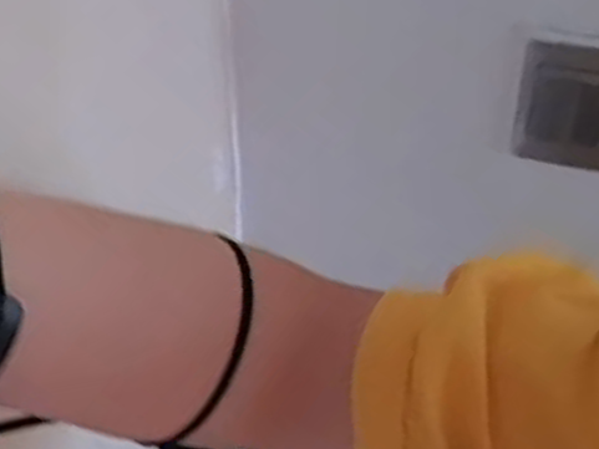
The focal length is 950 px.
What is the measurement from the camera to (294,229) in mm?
666

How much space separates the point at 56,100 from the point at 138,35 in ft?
0.248

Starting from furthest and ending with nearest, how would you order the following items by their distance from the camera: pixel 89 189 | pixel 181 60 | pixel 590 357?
1. pixel 89 189
2. pixel 181 60
3. pixel 590 357

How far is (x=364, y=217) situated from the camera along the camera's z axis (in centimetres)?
64.2

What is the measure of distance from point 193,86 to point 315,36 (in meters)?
0.097

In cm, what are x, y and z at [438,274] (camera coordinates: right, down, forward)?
(9.6, 3.4, 64.8)

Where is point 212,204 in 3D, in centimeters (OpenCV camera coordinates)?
(-6.1, -1.4, 67.1)

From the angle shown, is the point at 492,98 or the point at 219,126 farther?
the point at 219,126

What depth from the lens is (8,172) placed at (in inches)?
25.52

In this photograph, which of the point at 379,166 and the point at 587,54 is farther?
the point at 379,166

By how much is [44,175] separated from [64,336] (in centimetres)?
35.7

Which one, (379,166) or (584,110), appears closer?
(584,110)

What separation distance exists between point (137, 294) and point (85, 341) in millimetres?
23

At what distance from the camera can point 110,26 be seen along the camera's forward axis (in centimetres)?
58.7

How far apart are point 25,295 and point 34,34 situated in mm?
325

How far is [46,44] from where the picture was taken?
23.57 inches

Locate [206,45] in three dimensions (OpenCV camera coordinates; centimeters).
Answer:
(-5.7, -11.1, 58.8)

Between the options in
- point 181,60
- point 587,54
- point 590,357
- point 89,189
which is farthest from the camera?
point 89,189

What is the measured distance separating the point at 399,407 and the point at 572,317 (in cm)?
6.9

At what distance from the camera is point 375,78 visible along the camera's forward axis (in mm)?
562

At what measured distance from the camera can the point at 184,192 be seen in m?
0.665

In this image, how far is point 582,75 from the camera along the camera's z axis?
51.7 centimetres

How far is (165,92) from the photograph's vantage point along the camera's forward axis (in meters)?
0.616
